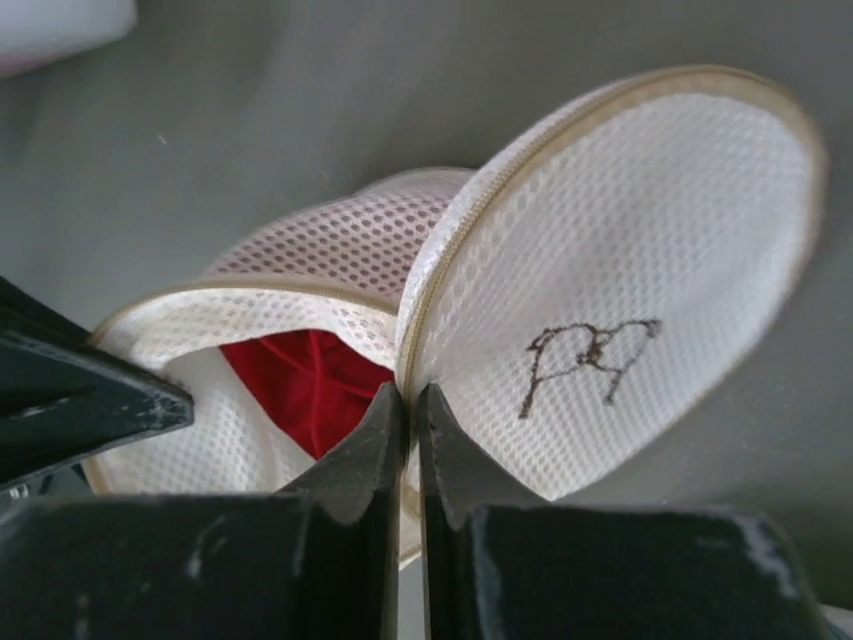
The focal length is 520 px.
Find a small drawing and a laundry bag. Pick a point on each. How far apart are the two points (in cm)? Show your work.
Small drawing: at (596, 339), depth ≈ 16.7 cm
Laundry bag: at (579, 286), depth ≈ 15.4 cm
Gap across the image ≈ 1.9 cm
Depth gap = 16.7 - 15.4 = 1.3 cm
Distance = sqrt(gap across the image^2 + depth gap^2) = sqrt(1.9^2 + 1.3^2) = 2.3 cm
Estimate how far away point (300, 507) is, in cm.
3.4
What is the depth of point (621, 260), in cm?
15.6
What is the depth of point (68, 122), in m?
0.324
